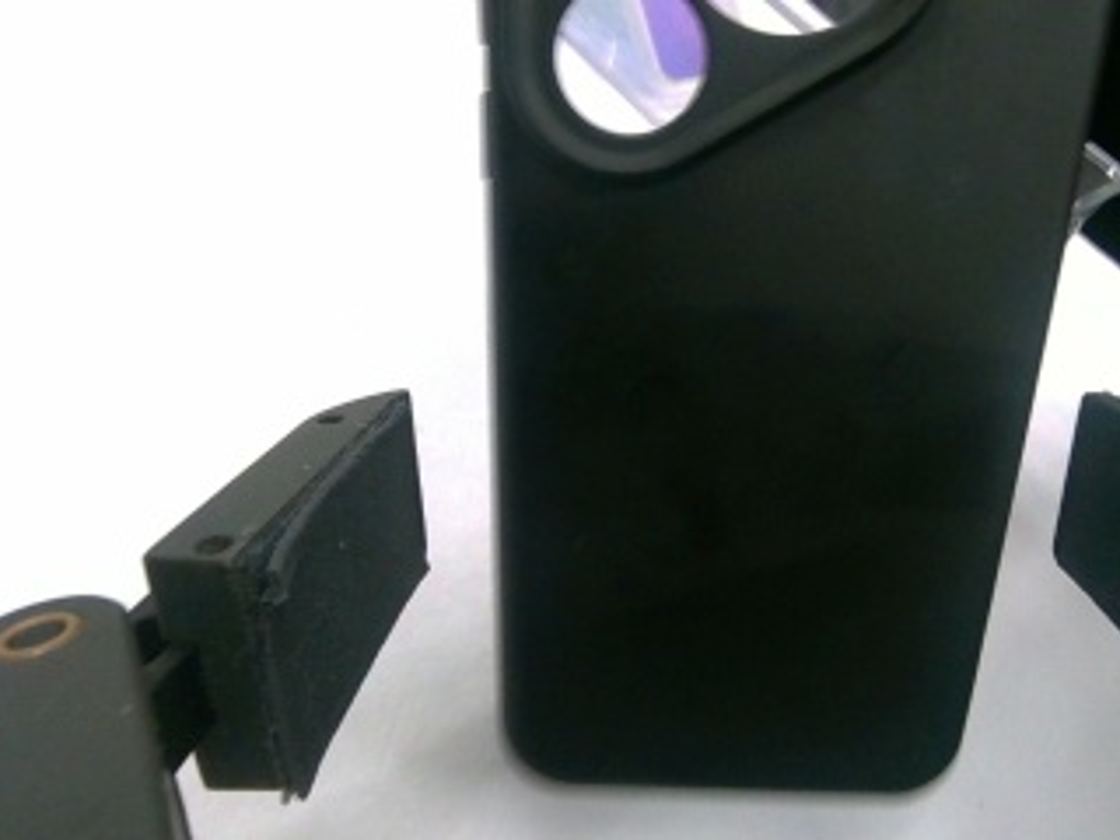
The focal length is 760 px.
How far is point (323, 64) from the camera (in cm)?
26.9
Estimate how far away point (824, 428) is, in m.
0.106
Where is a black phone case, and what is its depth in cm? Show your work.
Pixel: (778, 267)
Opposite edges: (495, 395), (1030, 395)
Apparent span = 1030 - 495 = 535 px
Real span ≈ 7.0 cm
Depth = focal length × real span / apparent span = 760 × 7.0 / 535 = 9.9 cm
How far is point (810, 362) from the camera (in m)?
0.104
